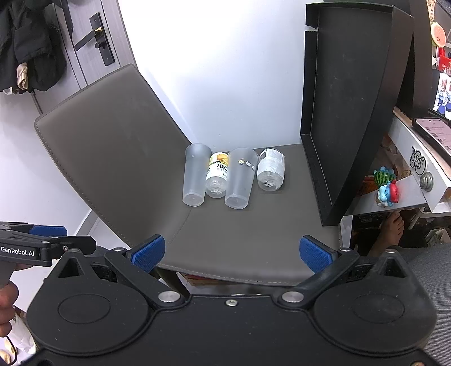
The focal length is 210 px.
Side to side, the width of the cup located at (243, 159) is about 6.3 cm.
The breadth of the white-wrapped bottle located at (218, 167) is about 5.2 cm.
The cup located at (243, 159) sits 52.1 cm from the camera.
